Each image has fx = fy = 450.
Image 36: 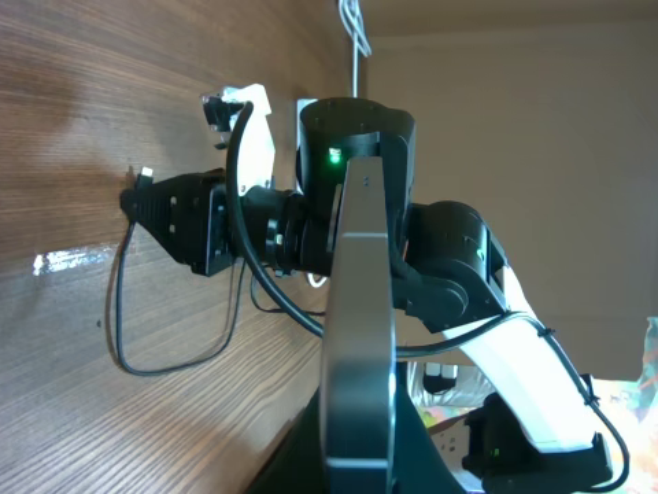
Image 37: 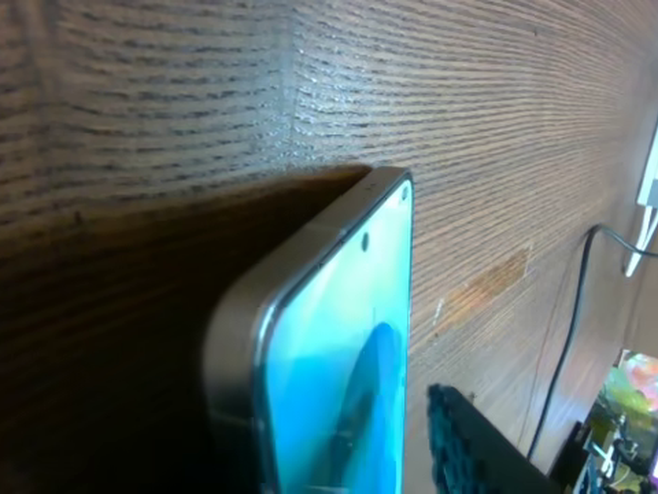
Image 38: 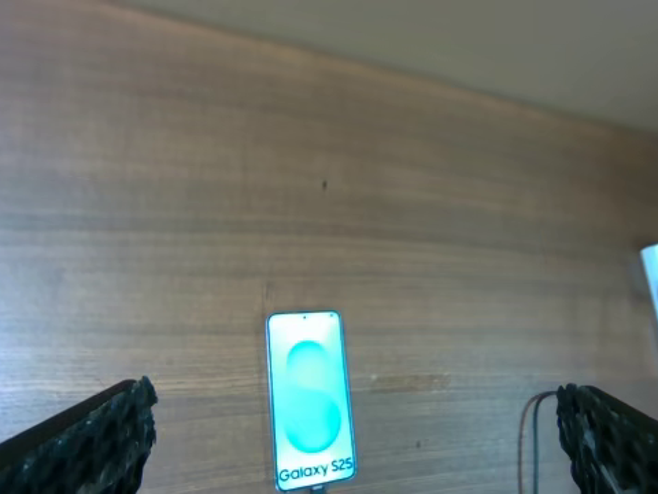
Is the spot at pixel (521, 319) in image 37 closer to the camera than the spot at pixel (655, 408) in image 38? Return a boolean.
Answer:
true
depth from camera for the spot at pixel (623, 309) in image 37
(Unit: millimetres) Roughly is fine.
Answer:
approx. 640 mm
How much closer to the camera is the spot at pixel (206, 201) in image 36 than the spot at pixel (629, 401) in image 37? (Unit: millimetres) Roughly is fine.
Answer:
1726 mm
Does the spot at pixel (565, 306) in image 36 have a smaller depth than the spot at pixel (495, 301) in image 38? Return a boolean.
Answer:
false
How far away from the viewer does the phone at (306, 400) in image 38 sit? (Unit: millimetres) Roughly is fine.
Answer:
approx. 386 mm
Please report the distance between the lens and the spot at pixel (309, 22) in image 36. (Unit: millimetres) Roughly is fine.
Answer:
approx. 696 mm
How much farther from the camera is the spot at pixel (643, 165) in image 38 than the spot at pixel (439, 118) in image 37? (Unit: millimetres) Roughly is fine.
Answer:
542 mm
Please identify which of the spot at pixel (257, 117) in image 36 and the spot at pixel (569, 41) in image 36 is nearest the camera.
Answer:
the spot at pixel (257, 117) in image 36
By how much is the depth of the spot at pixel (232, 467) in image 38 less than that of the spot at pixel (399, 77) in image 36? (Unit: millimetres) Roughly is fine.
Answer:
658 mm
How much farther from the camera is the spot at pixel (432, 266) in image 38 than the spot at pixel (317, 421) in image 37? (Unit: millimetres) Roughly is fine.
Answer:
412 mm
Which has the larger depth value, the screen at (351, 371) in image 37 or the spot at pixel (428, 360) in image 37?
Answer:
the spot at pixel (428, 360) in image 37
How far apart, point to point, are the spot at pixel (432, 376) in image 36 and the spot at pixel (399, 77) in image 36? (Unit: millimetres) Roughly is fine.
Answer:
approx. 971 mm
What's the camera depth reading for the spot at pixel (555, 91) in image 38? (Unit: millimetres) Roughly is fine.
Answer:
approx. 600 mm
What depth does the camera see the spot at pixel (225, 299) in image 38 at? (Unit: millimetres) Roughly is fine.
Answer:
approx. 402 mm
